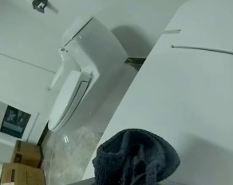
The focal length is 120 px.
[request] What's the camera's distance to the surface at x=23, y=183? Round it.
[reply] 104 cm
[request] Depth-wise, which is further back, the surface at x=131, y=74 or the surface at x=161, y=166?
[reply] the surface at x=131, y=74
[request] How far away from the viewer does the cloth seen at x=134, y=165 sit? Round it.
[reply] 8 cm
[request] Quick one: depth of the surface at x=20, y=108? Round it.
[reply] 205 cm
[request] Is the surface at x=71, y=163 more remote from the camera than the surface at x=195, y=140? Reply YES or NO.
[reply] YES
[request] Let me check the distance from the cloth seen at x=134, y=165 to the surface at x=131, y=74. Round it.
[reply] 79 cm
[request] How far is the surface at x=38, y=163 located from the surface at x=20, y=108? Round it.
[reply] 114 cm
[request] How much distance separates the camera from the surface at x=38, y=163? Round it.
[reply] 172 cm
